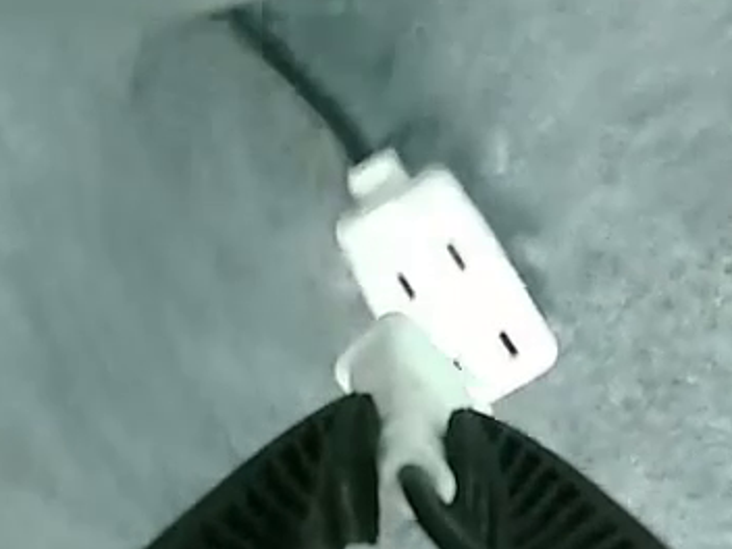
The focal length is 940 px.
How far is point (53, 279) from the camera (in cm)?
20.5
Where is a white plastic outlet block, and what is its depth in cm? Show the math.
Pixel: (443, 275)
Edge pixels: (364, 161), (506, 393)
Span in pixels = sqrt((506 - 364)**2 + (393 - 161)**2) = 272 px
Real span ~ 6.0 cm
Distance from the camera = focal length * real span / span in pixels = 940 * 6.0 / 272 = 20.7 cm
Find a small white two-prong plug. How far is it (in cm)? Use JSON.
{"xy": [398, 379], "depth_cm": 13.5}
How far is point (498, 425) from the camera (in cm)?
12.3
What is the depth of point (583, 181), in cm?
21.3
